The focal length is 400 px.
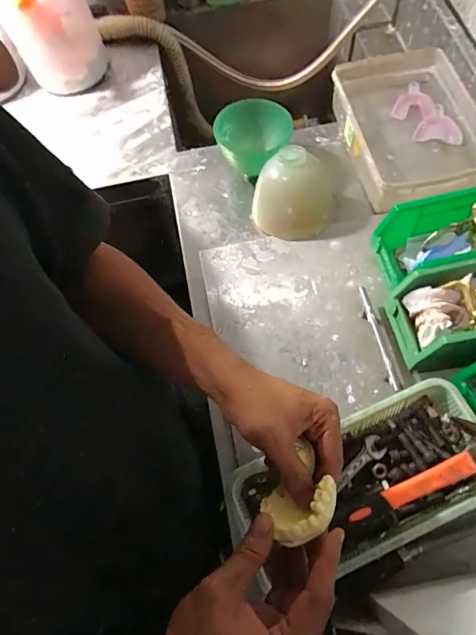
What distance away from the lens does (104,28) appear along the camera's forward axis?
90.6 centimetres

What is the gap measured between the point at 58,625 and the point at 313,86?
3.737 feet

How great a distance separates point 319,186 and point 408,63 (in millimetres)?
330

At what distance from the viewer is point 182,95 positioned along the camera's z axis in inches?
40.88

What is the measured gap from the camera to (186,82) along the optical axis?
39.72 inches

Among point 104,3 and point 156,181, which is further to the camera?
point 104,3

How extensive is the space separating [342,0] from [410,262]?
699 millimetres

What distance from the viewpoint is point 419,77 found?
2.383 ft

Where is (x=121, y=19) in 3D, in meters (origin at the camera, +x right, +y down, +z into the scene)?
(-0.227, -0.583, 0.920)

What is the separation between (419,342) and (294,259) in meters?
0.219

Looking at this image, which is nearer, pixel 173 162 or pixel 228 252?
pixel 228 252

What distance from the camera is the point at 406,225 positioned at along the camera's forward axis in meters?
0.544

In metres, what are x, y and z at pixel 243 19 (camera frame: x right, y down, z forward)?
(0.024, -0.783, 1.210)

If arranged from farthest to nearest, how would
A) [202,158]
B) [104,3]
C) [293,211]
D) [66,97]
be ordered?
1. [104,3]
2. [66,97]
3. [202,158]
4. [293,211]

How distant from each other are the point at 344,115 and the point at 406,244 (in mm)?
281

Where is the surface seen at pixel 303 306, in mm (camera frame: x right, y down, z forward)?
(95, -8, 566)

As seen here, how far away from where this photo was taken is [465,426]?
0.395 m

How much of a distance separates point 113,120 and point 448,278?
2.248 feet

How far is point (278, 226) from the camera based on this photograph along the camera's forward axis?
625 mm

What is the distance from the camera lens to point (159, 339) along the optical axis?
1.214 feet

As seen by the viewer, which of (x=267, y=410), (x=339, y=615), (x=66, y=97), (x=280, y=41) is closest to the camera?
(x=267, y=410)

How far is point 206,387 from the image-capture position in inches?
14.04

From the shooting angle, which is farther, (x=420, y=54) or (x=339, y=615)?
(x=420, y=54)
